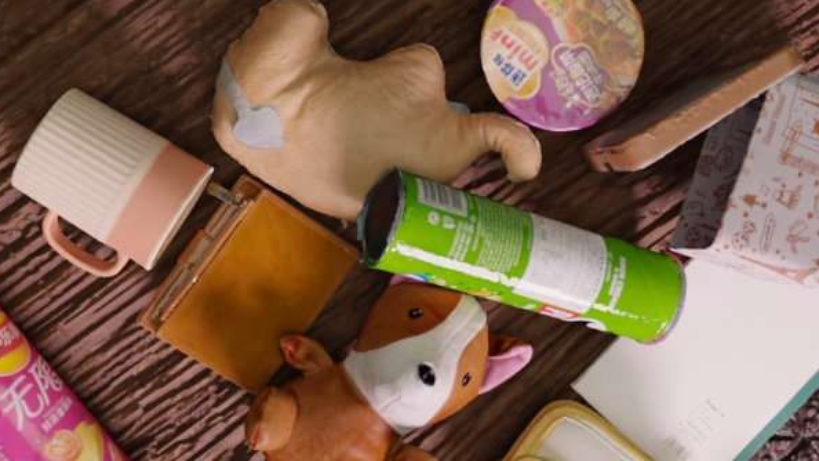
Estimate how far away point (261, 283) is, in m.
0.880
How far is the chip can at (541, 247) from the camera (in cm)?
88.6
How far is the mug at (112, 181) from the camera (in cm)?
86.5
